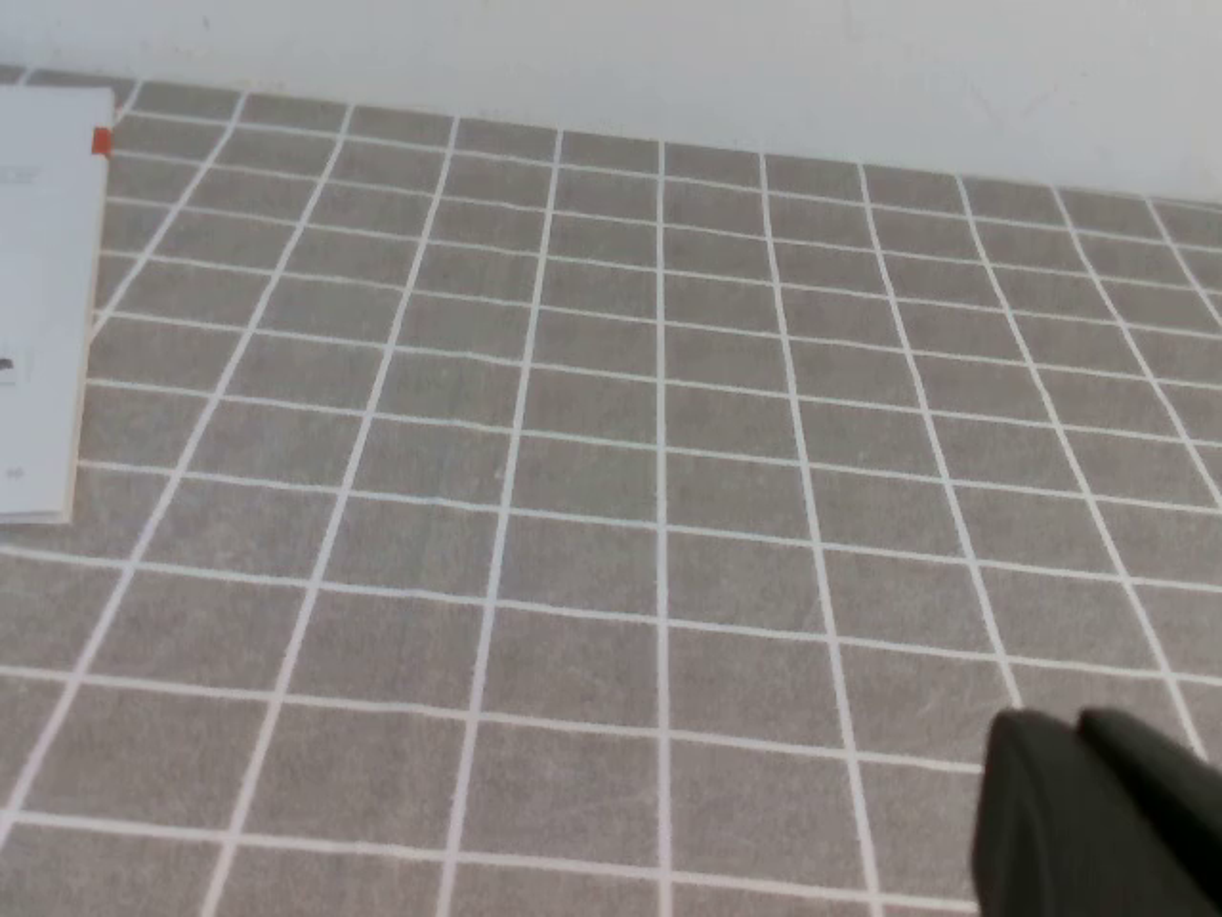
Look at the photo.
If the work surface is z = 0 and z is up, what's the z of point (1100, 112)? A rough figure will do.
About 0.04 meters.
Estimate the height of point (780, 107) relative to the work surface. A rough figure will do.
About 0.02 meters.
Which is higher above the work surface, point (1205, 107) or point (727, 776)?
Point (1205, 107).
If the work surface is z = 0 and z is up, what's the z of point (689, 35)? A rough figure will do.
About 0.05 meters.
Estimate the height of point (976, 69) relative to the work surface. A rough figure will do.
About 0.05 meters.
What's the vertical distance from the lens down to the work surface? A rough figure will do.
About 0.24 meters.
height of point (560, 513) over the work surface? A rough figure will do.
About 0.00 meters.
